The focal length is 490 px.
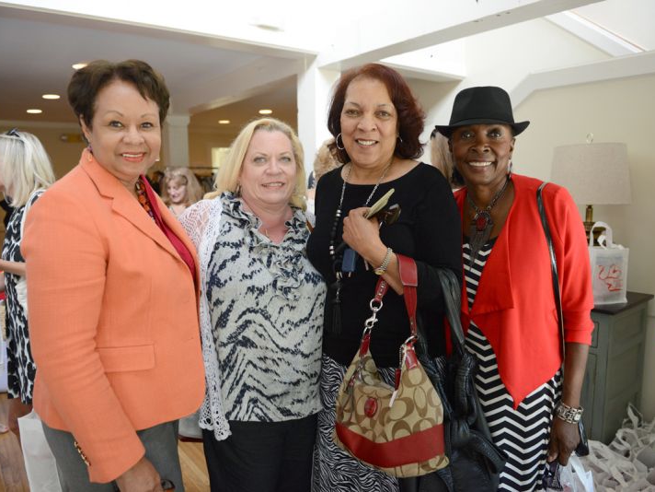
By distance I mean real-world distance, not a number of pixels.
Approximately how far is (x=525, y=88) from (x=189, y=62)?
3.43m

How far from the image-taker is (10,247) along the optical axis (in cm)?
226

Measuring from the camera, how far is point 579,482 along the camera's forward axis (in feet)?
5.38

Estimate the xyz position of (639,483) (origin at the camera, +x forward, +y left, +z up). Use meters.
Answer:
(2.54, -1.62, -1.23)

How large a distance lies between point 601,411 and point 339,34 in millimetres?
3351

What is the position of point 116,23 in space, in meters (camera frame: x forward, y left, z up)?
(3.34, 1.43, 1.51)

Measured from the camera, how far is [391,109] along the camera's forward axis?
1423 mm

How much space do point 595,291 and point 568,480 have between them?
1.51m

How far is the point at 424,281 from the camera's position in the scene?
4.18ft

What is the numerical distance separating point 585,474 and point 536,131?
2.69m

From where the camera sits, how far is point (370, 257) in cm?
129

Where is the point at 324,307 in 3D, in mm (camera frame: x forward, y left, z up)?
(1538, 10, -192)

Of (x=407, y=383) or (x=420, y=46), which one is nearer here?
(x=407, y=383)

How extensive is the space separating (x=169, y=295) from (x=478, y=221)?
918 millimetres

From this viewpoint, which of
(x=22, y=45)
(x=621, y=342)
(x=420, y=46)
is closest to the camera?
(x=621, y=342)

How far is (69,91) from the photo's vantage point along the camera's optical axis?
116 centimetres

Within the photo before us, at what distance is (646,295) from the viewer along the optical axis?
9.93 ft

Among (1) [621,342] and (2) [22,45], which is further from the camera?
(2) [22,45]

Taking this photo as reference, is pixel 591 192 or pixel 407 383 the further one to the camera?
pixel 591 192

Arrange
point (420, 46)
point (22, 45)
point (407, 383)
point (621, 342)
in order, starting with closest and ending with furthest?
point (407, 383), point (621, 342), point (420, 46), point (22, 45)

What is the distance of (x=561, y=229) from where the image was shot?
55.0 inches

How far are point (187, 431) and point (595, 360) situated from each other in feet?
7.37

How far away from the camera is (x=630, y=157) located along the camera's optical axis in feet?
10.3
